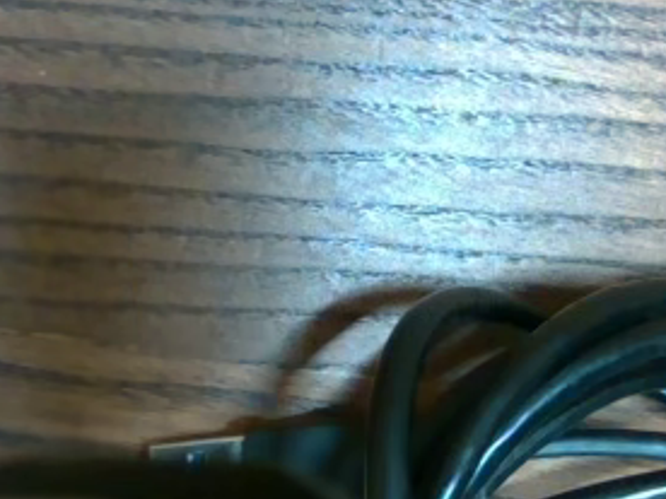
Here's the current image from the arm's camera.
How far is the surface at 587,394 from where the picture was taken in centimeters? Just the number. 10.5
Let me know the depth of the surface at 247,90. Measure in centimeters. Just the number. 11.2
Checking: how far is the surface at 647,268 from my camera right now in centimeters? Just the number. 12.1
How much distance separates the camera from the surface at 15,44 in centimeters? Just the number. 10.8
